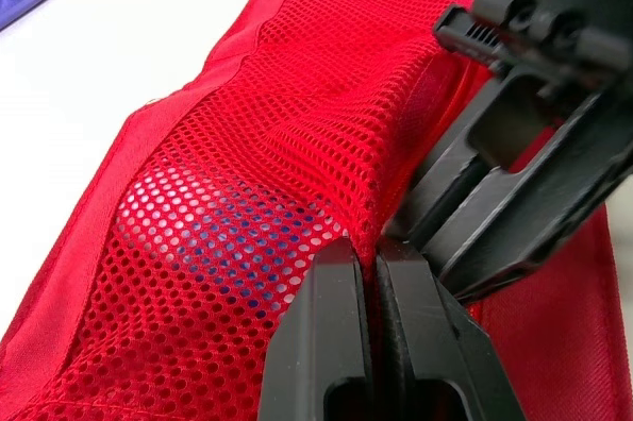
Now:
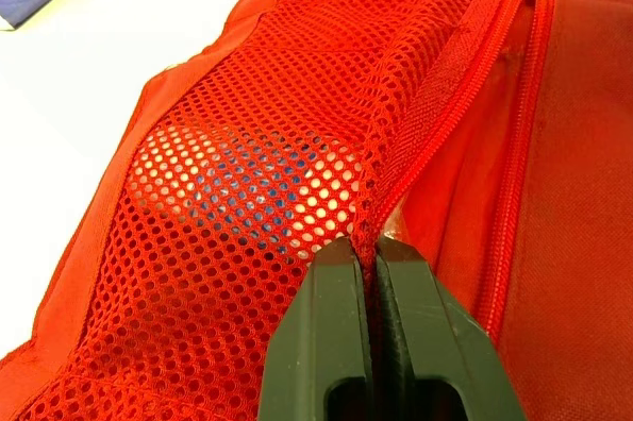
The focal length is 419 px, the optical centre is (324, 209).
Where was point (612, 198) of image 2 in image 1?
hidden
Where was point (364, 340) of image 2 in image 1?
on the gripper
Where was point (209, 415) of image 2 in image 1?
moved
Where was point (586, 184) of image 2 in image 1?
hidden
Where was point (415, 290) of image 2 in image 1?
on the gripper
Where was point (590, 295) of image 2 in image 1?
out of view
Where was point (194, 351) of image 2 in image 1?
moved
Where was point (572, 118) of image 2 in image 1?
hidden
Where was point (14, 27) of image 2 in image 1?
out of view
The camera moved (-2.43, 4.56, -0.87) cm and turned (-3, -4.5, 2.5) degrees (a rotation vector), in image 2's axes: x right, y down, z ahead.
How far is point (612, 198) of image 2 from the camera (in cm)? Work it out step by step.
Match in image 1: hidden, so can't triangulate
Depth: about 11.9 cm
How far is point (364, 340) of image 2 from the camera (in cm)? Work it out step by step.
Match in image 1: it moves with the camera, so can't triangulate
Depth: about 6.3 cm
